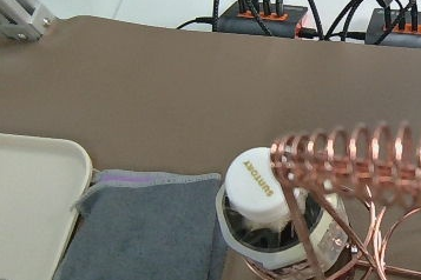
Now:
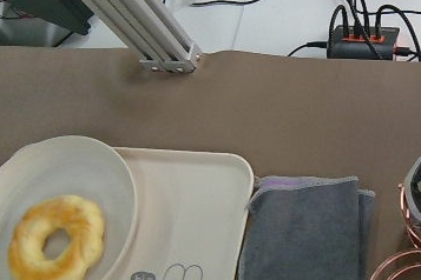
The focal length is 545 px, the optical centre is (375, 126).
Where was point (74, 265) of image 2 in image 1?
out of view
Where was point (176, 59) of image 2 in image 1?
[14, 22]
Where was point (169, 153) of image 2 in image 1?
out of view
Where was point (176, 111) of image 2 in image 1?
[11, 85]
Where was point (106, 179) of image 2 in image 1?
out of view
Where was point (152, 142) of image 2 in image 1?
out of view
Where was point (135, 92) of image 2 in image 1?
out of view
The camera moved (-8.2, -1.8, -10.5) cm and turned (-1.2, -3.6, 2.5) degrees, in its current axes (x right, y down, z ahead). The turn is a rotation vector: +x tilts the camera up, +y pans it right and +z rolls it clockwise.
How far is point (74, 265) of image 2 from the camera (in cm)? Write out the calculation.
Same point in image 1: out of view, so can't triangulate
Depth: about 55.0 cm
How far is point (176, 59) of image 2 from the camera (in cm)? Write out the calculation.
Same point in image 1: (14, 22)
Lens distortion: small
Without the rotation = (14, 22) rotated by (1.2, 3.6, -2.5) degrees = (56, 29)
Shift in x = 56 - 176 = -120 px
Pixels from centre = 56 - 375 = -319 px
Depth = (focal length * move right - pixels from centre * move ahead) / shift = (545 * (-8.2) - (-319) * (-10.5)) / (-120) = (-4469 - 3349.5) / (-120) = -7818.5 / (-120) = 65.2 cm
